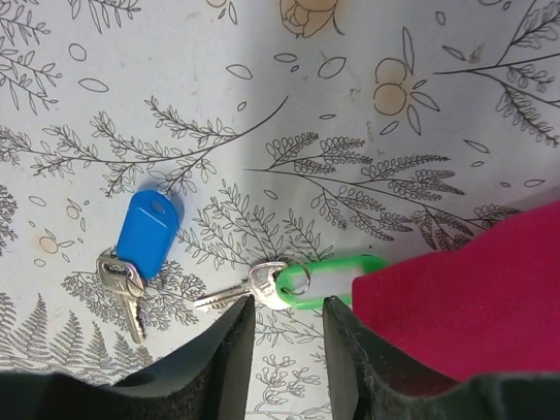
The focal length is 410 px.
The green key located at (x=332, y=276) lies roughly 0.03 m from the fingertips.
Along where the gripper points, the separation between its tips and the blue key located at (x=151, y=224) is 0.03 m.
Centering the tool tip on the red cloth located at (x=522, y=299) calls for a sideways translation of 0.08 m right.
Centering the tool tip on the blue key located at (x=151, y=224) calls for a sideways translation of 0.06 m left.
